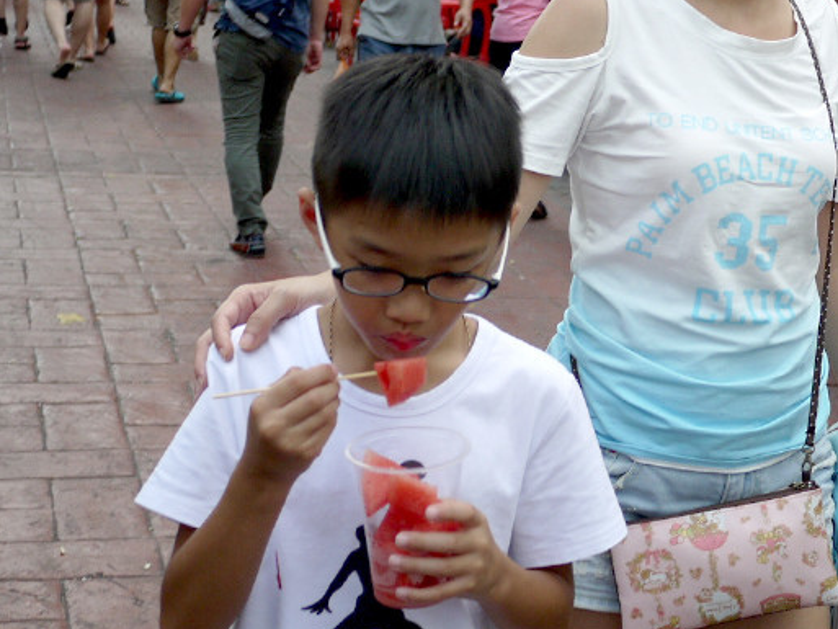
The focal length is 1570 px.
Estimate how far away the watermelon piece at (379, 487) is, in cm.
156.8
